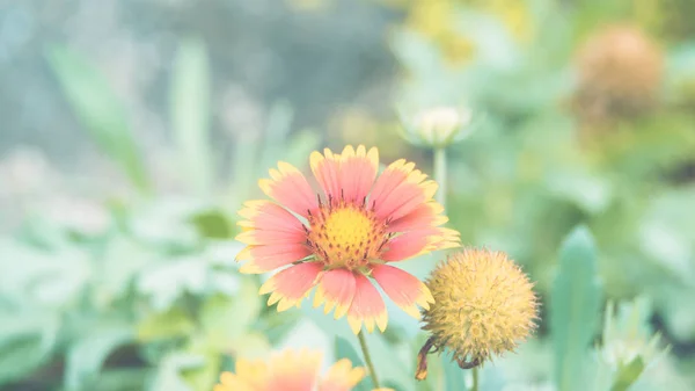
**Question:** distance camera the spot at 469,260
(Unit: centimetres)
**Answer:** I'd estimate 28.7 cm.

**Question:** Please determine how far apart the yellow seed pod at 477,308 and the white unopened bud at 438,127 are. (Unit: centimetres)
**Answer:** Somewhere around 7.6 cm.

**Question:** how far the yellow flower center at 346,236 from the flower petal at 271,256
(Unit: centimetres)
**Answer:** Somewhere around 2.0 cm.

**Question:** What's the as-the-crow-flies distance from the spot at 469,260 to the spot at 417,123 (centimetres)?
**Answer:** Approximately 6.8 cm.

